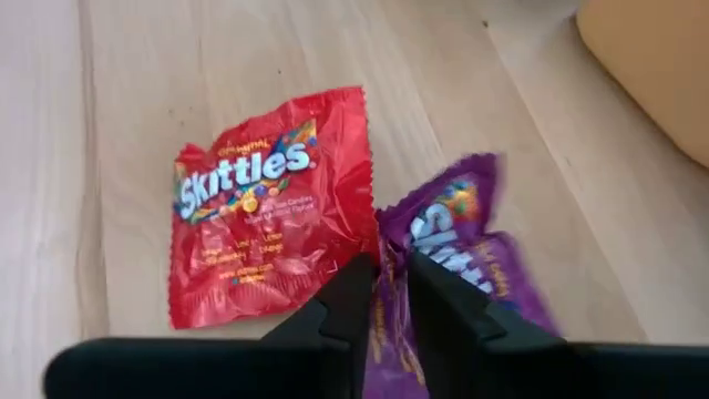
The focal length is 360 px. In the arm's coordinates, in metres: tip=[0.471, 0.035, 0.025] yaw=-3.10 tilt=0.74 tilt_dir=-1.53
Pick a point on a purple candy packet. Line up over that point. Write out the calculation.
Purple candy packet: at (434, 223)
Going straight down, the gripper lands at: (392, 263)
Gap right in the image ≈ 0.012 m
Gap up in the image ≈ 0.011 m
Image right, in the arm's axes = (cos(yaw), sin(yaw)) = (cos(-3.10), sin(-3.10)) = (-0.999, -0.042)
Image up, in the arm's axes = (-sin(yaw), cos(yaw)) = (0.042, -0.999)
Move = gap right × image right + gap up × image up = 0.012 × (-0.999, -0.042) + 0.011 × (0.042, -0.999) = (-0.012, -0.011) m
Goal = tip + move = (0.471, 0.035) + (-0.012, -0.011) = (0.459, 0.024) m
Length of the move = √((-0.012)² + (-0.011)²) = 0.016 m
Lined up before the move (within 0.02 m)? 0.016 < 0.02, so yes
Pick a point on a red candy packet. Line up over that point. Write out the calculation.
Red candy packet: at (274, 222)
Going straight down, the gripper lands at: (392, 263)
Gap right in the image ≈ -0.036 m
Gap up in the image ≈ 0.011 m
Image right, in the arm's axes = (cos(yaw), sin(yaw)) = (cos(-3.10), sin(-3.10)) = (-0.999, -0.042)
Image up, in the arm's axes = (-sin(yaw), cos(yaw)) = (0.042, -0.999)
Move = gap right × image right + gap up × image up = -0.036 × (-0.999, -0.042) + 0.011 × (0.042, -0.999) = (0.036, -0.009) m
Goal = tip + move = (0.471, 0.035) + (0.036, -0.009) = (0.507, 0.026) m
Length of the move = √(0.036² + (-0.009)²) = 0.037 m
Lined up before the move (within 0.02 m)? 0.037 ≥ 0.02, so no
